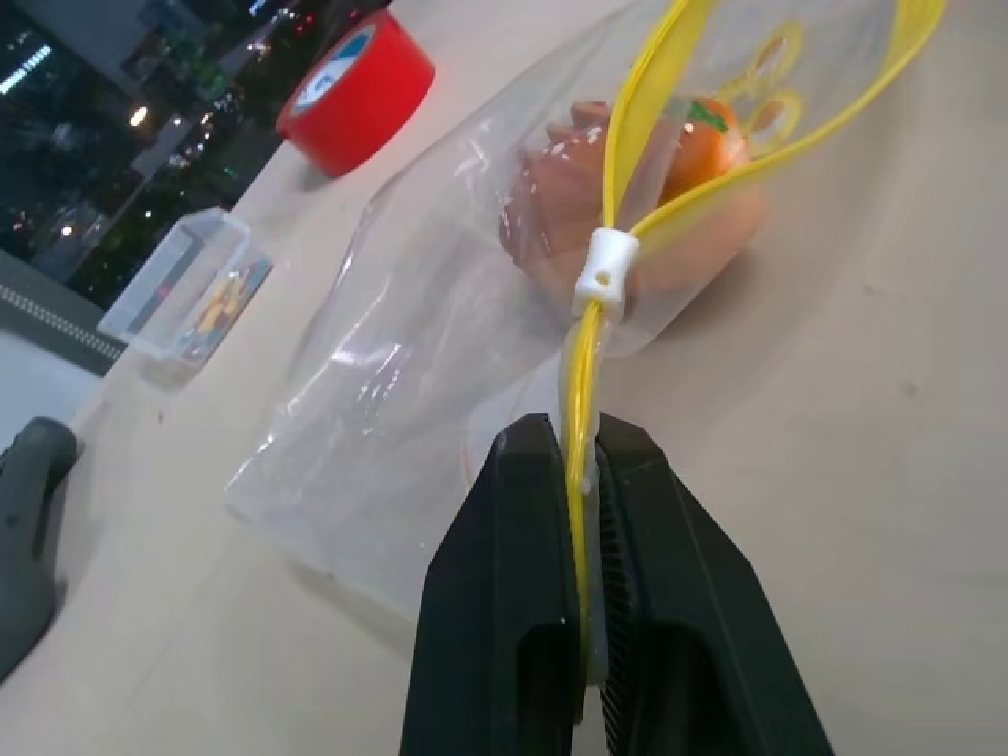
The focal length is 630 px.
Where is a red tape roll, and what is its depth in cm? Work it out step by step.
Position in the image: (372, 79)
Edge pixels: (302, 151), (412, 41)
Apparent size = sqrt((412 - 302)^2 + (151 - 41)^2) = 156 px
Actual size ≈ 10.2 cm
Depth = focal length * actual size / apparent size = 630 * 10.2 / 156 = 41.2 cm
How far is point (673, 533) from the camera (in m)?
0.068
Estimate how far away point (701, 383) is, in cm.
14.1
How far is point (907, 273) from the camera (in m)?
0.123
